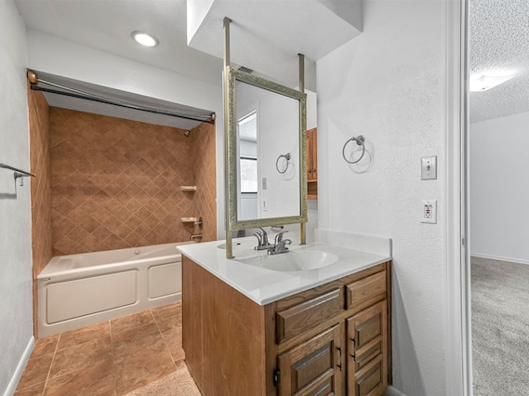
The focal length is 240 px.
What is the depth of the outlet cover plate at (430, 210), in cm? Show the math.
Edges: (429, 200), (428, 223)
Actual size ≈ 12.0 cm
Apparent size = √((429 − 428)² + (223 − 200)²) = 23 px
Distance from the camera = focal length × actual size ÷ apparent size = 240 × 12.0 ÷ 23 = 125.2 cm
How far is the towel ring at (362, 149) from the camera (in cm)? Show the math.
Edges: (353, 136), (353, 164)
Actual size ≈ 17.3 cm
Apparent size = 164 − 136 = 28 px
Distance from the camera = focal length × actual size ÷ apparent size = 240 × 17.3 ÷ 28 = 148.3 cm
